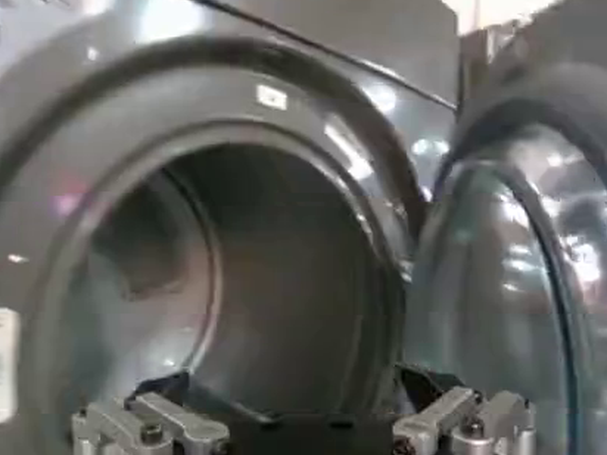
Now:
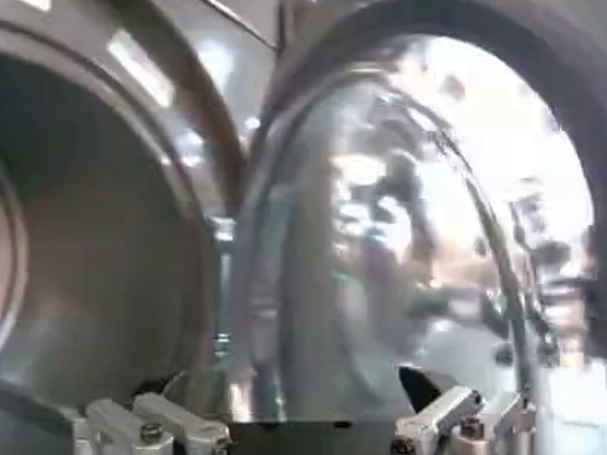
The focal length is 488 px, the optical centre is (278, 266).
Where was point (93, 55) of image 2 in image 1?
[312, 136]
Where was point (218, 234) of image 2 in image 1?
[403, 274]
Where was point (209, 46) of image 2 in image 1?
[400, 117]
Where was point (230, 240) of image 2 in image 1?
[411, 279]
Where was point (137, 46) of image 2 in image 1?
[344, 124]
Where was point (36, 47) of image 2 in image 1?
[274, 136]
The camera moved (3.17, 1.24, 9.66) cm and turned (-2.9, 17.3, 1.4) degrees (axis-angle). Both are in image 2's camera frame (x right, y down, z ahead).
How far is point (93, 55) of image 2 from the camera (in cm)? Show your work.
Same point in image 1: (312, 136)
Lens distortion: small
Corrected for the turn = (312, 136) rotated by (2.9, -17.3, -1.4) degrees = (158, 106)
Shift in x = 158 - 93 = 65 px
Pixels from centre = 158 - 278 = -120 px
Depth = (focal length · move right - pixels from centre · move ahead) / shift = (488 · 3.17 - (-120) · 9.66) / 65 = (1546.96 - (-1159.2)) / 65 = 2706.16 / 65 = 41.6 cm
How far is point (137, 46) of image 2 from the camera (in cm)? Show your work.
Same point in image 1: (344, 124)
Lens distortion: small
Corrected for the turn = (344, 124) rotated by (2.9, -17.3, -1.4) degrees = (191, 96)
Shift in x = 191 - 137 = 54 px
Pixels from centre = 191 - 278 = -87 px
Depth = (focal length · move right - pixels from centre · move ahead) / shift = (488 · 3.17 - (-87) · 9.66) / 54 = (1546.96 - (-840.42)) / 54 = 2387.38 / 54 = 44.2 cm
